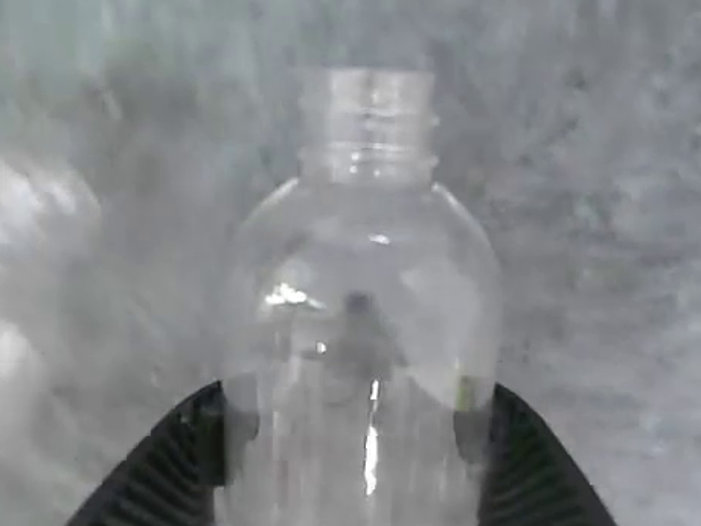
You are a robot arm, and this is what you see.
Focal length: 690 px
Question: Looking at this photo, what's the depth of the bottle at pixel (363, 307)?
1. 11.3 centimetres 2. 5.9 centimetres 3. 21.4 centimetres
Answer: 1

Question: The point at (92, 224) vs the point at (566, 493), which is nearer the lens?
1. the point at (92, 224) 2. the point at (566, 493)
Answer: 2

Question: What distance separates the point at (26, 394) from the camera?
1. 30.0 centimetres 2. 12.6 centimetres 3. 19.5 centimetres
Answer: 2

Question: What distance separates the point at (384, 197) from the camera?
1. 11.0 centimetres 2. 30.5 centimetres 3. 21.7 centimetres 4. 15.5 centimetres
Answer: 1

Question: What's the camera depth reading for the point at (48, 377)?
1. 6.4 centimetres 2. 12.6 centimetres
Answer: 2

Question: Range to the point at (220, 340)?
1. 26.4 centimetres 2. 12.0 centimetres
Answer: 2

